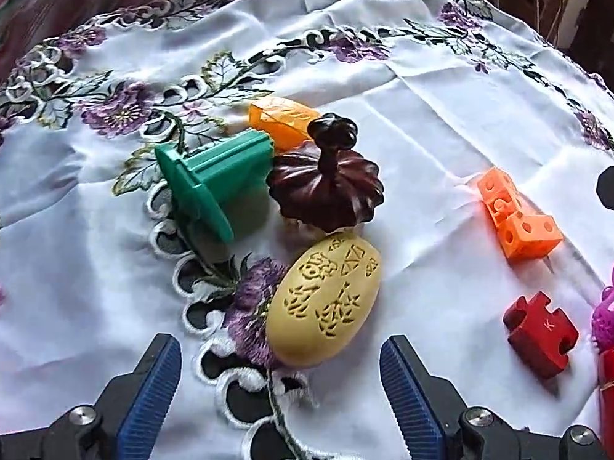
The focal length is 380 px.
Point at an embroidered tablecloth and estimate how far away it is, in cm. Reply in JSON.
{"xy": [436, 87], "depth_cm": 31.0}
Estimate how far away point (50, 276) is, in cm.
19.5
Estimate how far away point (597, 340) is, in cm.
16.8
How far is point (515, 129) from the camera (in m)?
0.285
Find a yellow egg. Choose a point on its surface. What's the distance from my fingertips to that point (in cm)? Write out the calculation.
Where the fingertips would meet: pixel (278, 339), depth ≈ 13.1 cm
Yellow egg: pixel (324, 307), depth ≈ 16.2 cm
Forward = object depth - fingertip depth = 16.2 - 13.1 = 3.1 cm
Right of the fingertips ≈ 2.0 cm
Down from the fingertips ≈ -0.6 cm
Total distance = √(forward² + right² + down²) = √(3.1² + 2.0² + (-0.6)²) = 3.7 cm
